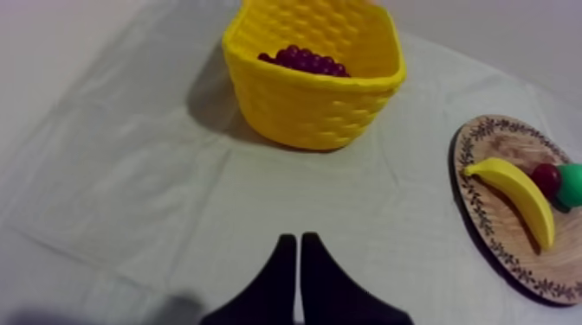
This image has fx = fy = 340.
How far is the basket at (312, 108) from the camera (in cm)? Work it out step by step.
True span: about 17.4 cm
Edges: (229, 75), (405, 75)
Span in pixels = 405 - 229 = 176 px
Depth = focal length * true span / span in pixels = 340 * 17.4 / 176 = 33.6 cm
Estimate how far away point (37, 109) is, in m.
0.359
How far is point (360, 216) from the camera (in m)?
0.334
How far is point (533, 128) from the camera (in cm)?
46.8
